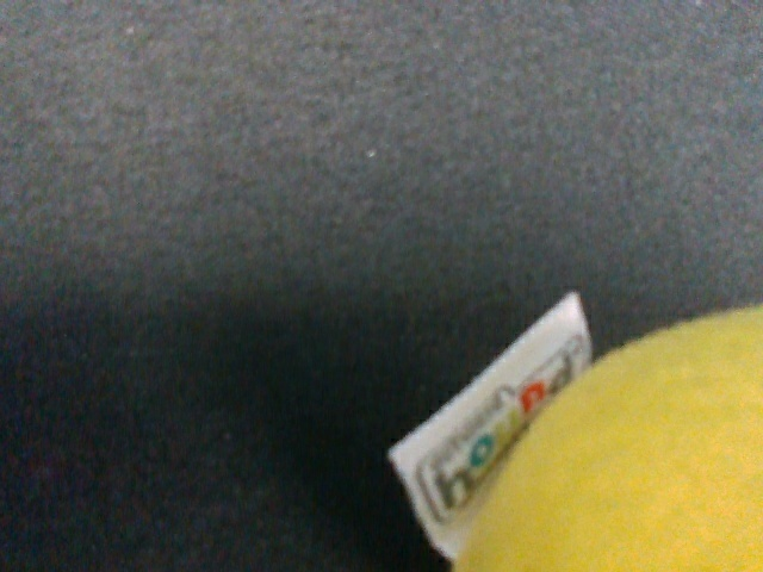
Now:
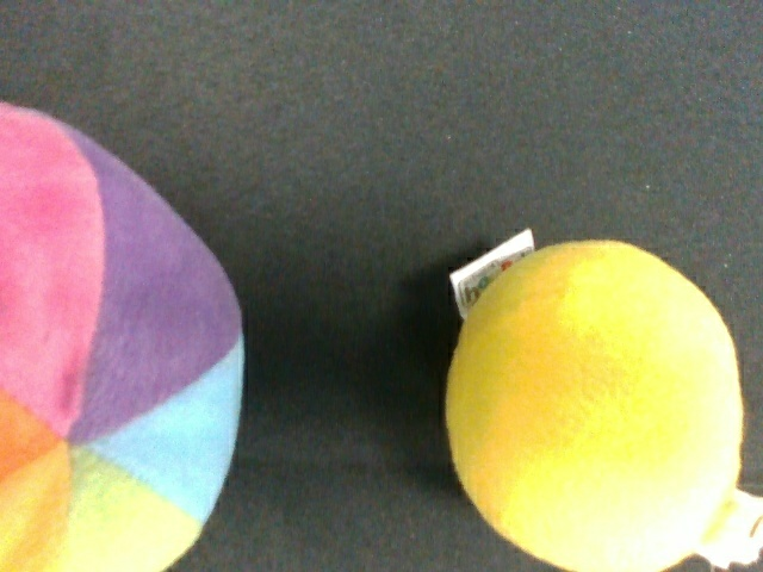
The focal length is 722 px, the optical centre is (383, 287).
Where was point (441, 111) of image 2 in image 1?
[351, 103]
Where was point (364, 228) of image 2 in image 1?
[228, 364]
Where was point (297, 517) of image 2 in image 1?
out of view
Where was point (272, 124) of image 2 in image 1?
[6, 180]
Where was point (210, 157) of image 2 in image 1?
out of view
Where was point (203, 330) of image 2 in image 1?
out of view
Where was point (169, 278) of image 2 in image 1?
out of view
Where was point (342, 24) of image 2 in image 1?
out of view
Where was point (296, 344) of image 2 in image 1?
out of view
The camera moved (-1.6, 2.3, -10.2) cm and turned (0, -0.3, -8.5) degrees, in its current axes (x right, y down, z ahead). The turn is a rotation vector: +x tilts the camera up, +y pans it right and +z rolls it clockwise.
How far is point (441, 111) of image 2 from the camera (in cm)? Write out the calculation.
Same point in image 1: (351, 103)
Lens distortion: small
Without the rotation = (351, 103) rotated by (0, 0.3, 8.5) degrees = (382, 101)
Disparity in x = 382 - 441 = -59 px
Pixels from centre = 382 - 383 = -1 px
Depth = (focal length * move right - pixels from centre * move ahead) / disparity = (722 * (-1.6) - (-1) * (-10.2)) / (-59) = (-1155.2 - 10.2) / (-59) = -1165.4 / (-59) = 19.8 cm
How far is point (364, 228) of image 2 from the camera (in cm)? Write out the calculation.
Same point in image 1: (228, 364)
Lens distortion: small
Without the rotation = (228, 364) rotated by (0, 0.3, 8.5) degrees = (222, 340)
Disparity in x = 222 - 364 = -142 px
Pixels from centre = 222 - 383 = -161 px
Depth = (focal length * move right - pixels from centre * move ahead) / disparity = (722 * (-1.6) - (-161) * (-10.2)) / (-142) = (-1155.2 - 1642.2) / (-142) = -2797.4 / (-142) = 19.7 cm
